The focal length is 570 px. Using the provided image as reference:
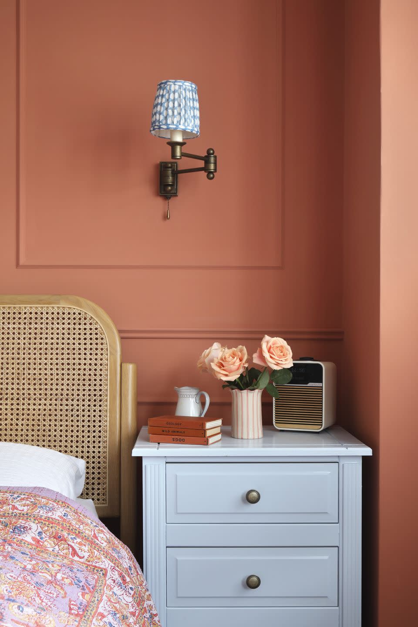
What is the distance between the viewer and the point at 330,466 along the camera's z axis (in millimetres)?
1702

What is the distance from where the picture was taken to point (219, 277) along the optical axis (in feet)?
6.98

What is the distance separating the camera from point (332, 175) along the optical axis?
84.1 inches

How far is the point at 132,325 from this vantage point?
83.4 inches

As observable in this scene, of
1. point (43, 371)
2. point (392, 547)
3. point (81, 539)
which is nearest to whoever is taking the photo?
point (81, 539)

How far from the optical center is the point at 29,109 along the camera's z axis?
6.96 ft

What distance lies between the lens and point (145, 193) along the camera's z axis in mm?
2121

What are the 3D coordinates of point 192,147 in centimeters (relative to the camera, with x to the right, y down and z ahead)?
(-6, -62, 213)

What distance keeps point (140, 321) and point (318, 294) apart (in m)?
0.67

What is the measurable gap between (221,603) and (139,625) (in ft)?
1.62

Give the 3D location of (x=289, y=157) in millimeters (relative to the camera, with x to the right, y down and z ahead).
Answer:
(299, -580, 2135)

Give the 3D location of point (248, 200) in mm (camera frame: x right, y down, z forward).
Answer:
(148, -421, 2133)

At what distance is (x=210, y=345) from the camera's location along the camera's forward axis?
2.15 m

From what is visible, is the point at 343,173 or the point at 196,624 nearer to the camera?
the point at 196,624

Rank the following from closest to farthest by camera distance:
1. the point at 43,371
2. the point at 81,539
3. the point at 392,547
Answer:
the point at 81,539 < the point at 392,547 < the point at 43,371

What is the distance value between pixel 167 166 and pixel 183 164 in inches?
3.2

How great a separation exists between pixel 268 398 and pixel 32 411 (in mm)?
840

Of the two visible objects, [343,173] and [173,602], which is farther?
[343,173]

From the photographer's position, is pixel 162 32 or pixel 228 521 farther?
pixel 162 32

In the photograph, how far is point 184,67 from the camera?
6.95 feet

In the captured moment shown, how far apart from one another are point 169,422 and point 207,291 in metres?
0.56

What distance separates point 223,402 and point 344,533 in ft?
2.07

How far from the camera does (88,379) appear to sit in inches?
77.2
